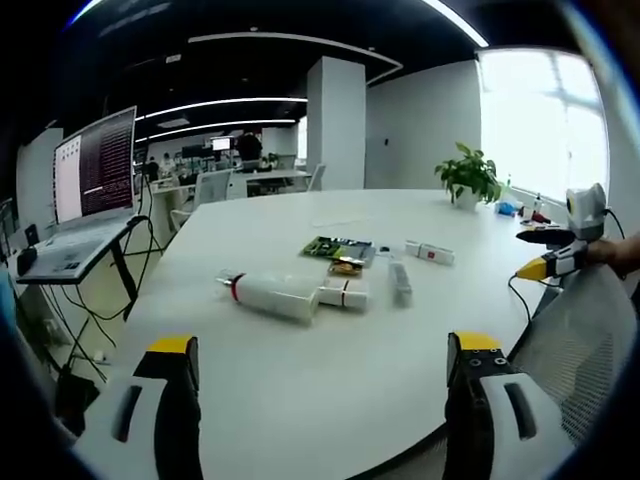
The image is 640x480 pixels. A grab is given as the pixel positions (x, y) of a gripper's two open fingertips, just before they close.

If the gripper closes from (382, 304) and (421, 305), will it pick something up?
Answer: No

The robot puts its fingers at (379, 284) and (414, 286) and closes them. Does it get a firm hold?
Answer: Yes

